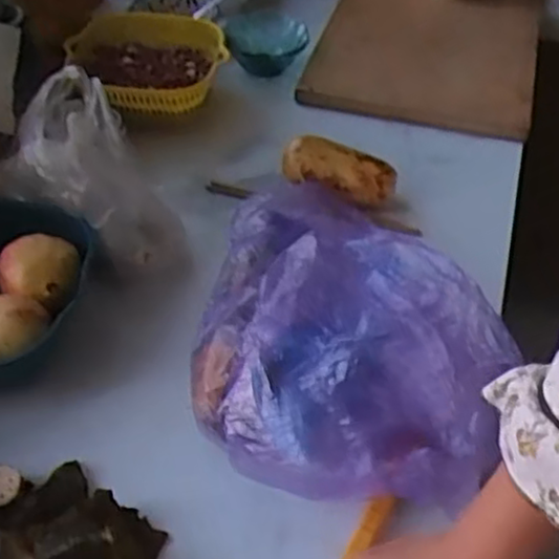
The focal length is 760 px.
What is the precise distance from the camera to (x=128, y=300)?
0.721 metres

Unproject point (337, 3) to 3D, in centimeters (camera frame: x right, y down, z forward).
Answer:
(8.3, -39.7, 109.1)

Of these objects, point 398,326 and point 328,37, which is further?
point 328,37

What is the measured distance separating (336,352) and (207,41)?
551 mm

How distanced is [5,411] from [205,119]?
414 mm

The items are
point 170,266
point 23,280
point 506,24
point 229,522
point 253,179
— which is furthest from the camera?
point 506,24

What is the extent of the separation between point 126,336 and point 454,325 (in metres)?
0.301

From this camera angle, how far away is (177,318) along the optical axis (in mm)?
749

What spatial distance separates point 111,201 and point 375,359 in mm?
281

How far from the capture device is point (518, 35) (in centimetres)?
113.5

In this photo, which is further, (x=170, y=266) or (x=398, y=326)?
(x=170, y=266)

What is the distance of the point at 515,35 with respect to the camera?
1133 mm

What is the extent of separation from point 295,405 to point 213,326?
0.420 feet

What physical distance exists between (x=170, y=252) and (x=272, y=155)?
0.654 ft

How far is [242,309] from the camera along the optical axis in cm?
65.1

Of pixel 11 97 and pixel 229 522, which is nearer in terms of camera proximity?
pixel 229 522

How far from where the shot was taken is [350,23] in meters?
1.041

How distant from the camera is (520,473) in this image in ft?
1.323

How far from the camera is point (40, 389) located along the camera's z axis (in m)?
0.671

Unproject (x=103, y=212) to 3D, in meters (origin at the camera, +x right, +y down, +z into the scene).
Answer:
(-0.162, -0.062, 0.694)

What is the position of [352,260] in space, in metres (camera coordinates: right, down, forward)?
(0.072, -0.018, 0.742)

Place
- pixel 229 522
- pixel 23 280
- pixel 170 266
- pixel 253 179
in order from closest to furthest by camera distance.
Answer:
pixel 229 522 → pixel 23 280 → pixel 170 266 → pixel 253 179

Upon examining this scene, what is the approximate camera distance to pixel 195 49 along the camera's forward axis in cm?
96.0
